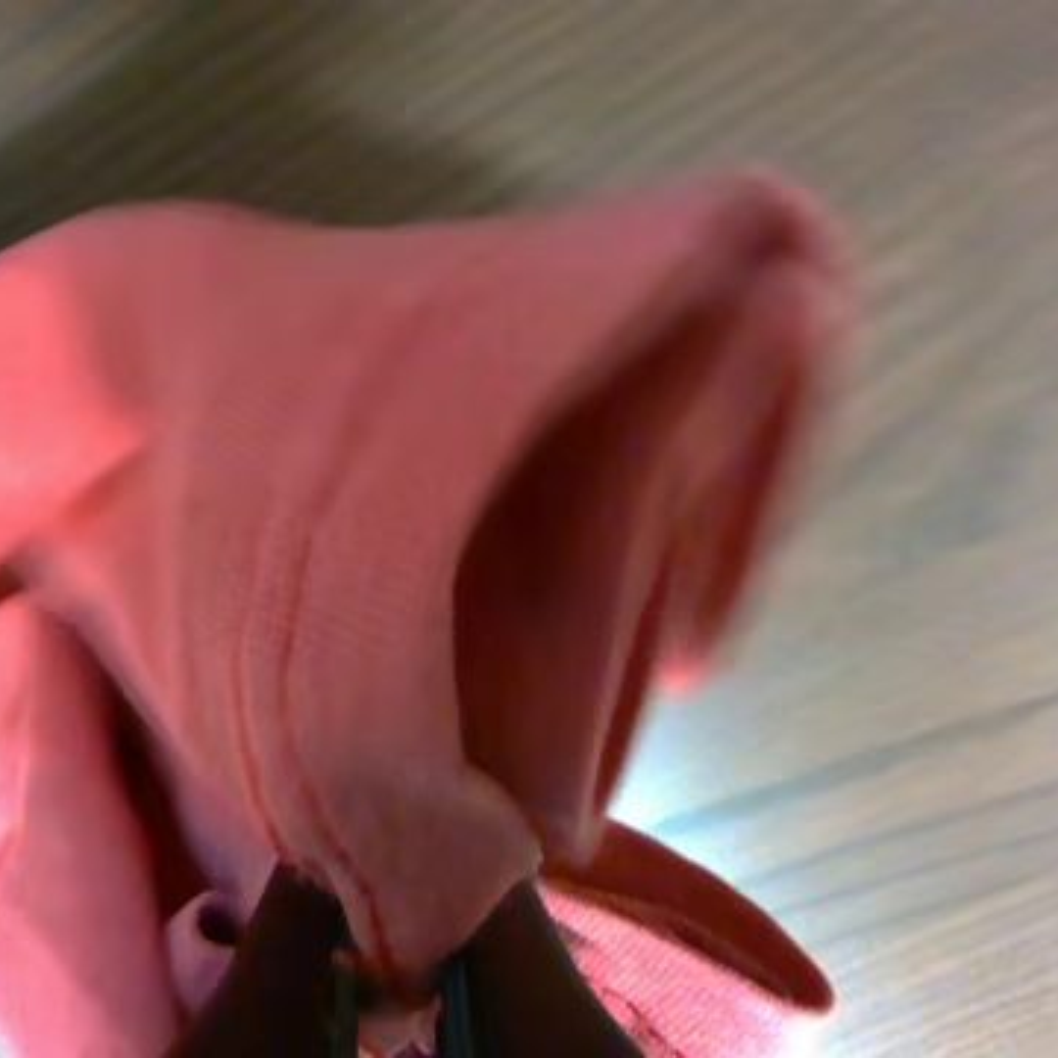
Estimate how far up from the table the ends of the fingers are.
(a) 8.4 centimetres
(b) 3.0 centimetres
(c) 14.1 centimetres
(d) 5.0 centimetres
a

